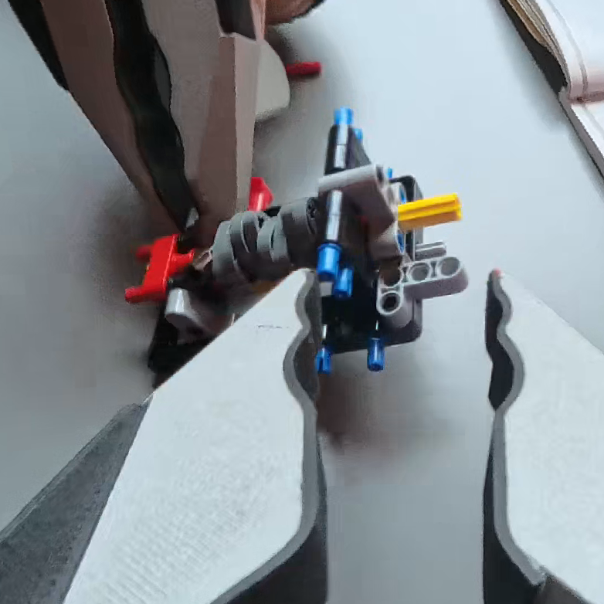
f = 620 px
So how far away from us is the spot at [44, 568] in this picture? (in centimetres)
7.3 cm from the camera.

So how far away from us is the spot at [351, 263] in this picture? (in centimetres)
16.0 cm from the camera.

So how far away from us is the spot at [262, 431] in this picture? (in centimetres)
9.0 cm from the camera.

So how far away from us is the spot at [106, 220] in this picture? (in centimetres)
24.9 cm from the camera.

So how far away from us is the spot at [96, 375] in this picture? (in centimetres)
21.3 cm from the camera.

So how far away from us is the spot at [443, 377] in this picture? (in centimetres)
19.6 cm from the camera.

